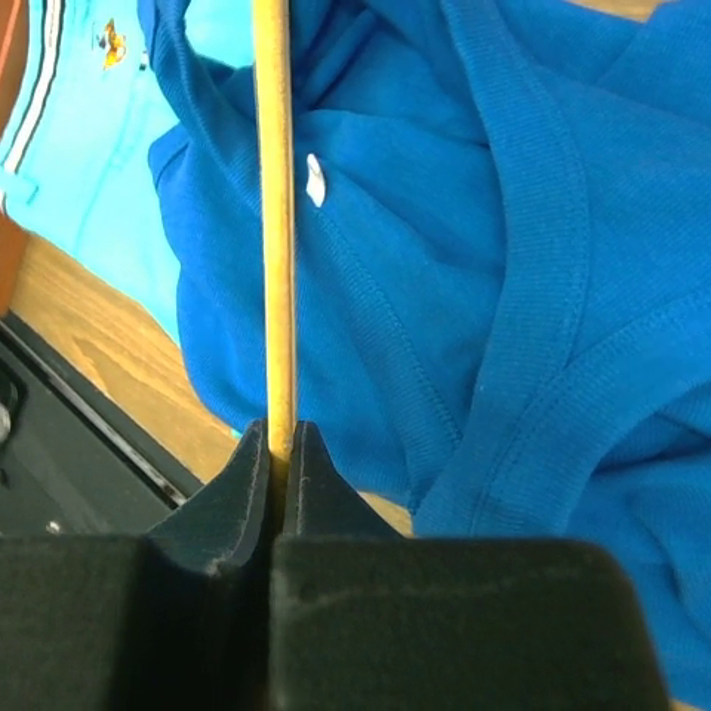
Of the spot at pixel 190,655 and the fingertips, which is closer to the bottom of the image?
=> the spot at pixel 190,655
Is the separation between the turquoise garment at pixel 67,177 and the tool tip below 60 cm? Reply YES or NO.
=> YES
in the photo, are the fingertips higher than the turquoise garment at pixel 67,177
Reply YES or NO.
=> NO
